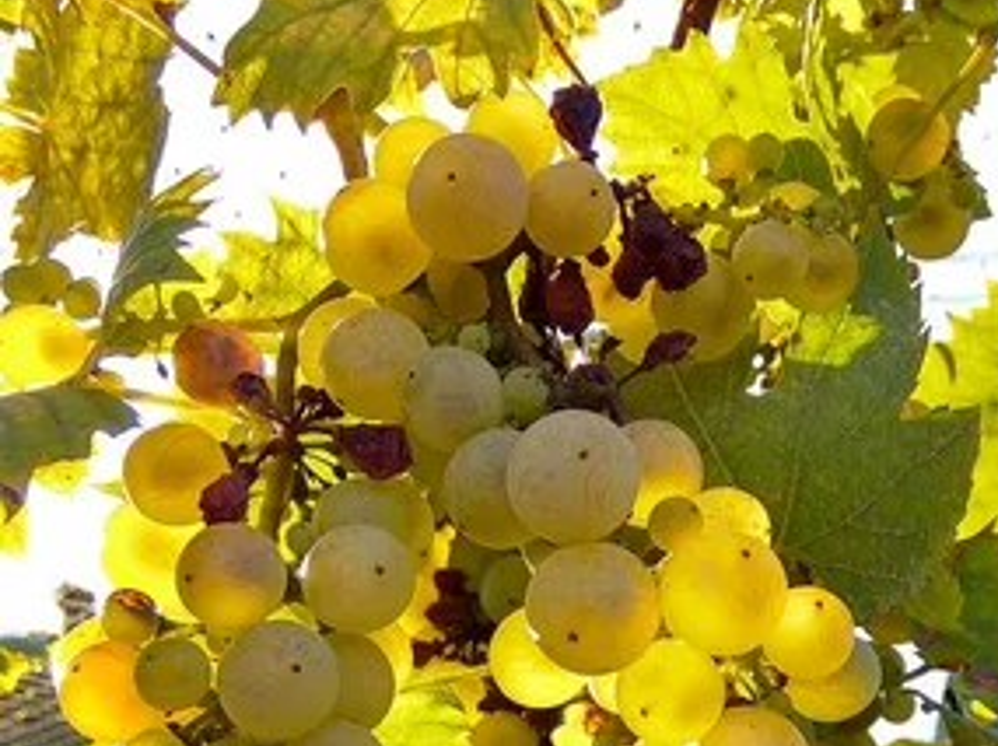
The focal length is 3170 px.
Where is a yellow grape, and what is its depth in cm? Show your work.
Pixel: (593, 607)
Opposite edges: (537, 565), (646, 649)
Size in the image = √((646 - 537)² + (649 - 565)²) = 138 px
True size ≈ 1.6 cm
Distance = focal length · true size / size in the image = 3170 · 1.6 / 138 = 36.8 cm
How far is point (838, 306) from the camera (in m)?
0.412
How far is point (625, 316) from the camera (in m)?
0.408
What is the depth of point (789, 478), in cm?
39.9
